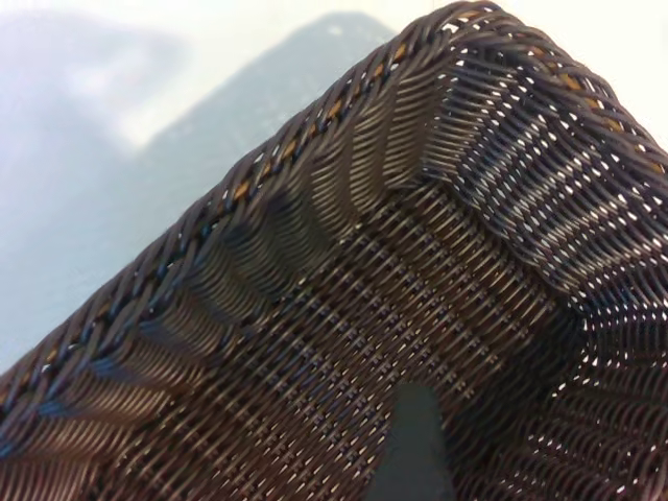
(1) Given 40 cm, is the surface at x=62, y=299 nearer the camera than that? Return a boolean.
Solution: True
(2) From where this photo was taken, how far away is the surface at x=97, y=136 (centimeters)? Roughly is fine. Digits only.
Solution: 24
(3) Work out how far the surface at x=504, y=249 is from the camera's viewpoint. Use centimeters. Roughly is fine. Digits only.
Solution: 25
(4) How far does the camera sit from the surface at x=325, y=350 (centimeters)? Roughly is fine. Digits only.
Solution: 24
